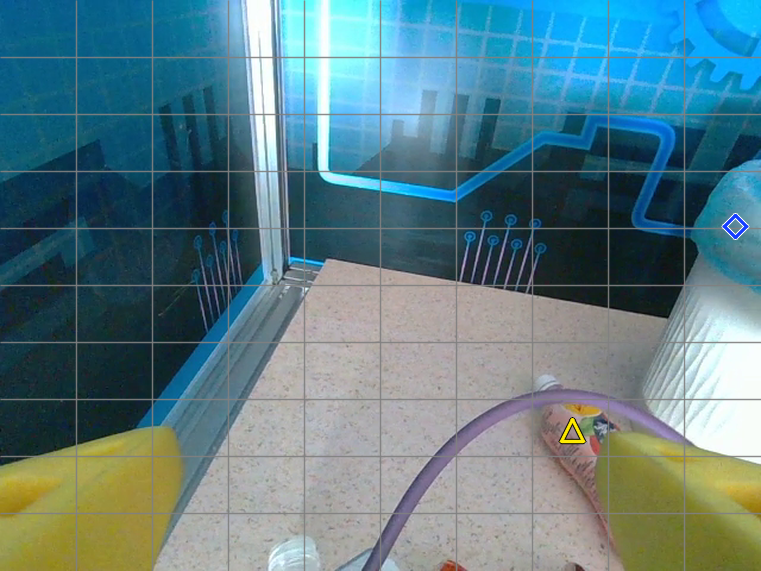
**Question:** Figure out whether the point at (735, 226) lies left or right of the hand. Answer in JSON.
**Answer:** {"value": "right"}

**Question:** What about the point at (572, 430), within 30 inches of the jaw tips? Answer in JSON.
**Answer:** {"value": true}

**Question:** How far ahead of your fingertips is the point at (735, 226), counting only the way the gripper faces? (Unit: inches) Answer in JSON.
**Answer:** {"value_in": 11.8}

